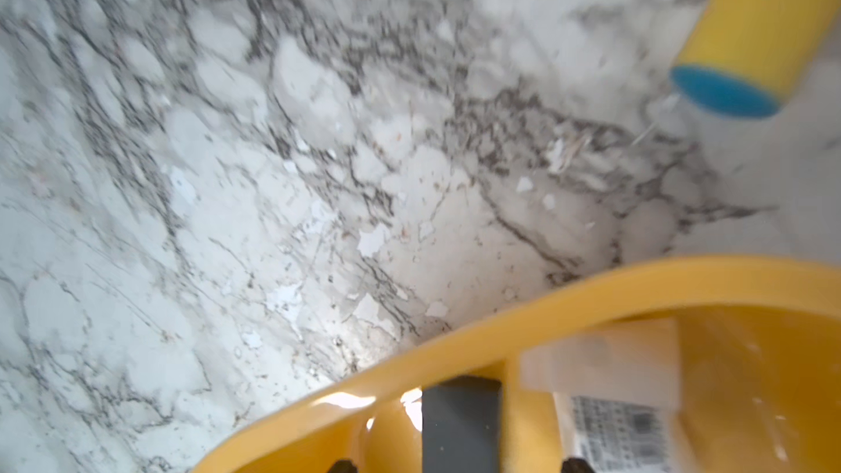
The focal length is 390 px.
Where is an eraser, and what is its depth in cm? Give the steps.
Position in the image: (460, 448)
Endpoints: (422, 454), (501, 454)
Size in the image = 501 − 422 = 79 px
Physical size ≈ 2.5 cm
Depth = focal length × physical size / size in the image = 390 × 2.5 / 79 = 12.3 cm
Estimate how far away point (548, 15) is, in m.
0.111
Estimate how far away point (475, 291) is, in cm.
12.7
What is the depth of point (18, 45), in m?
0.164
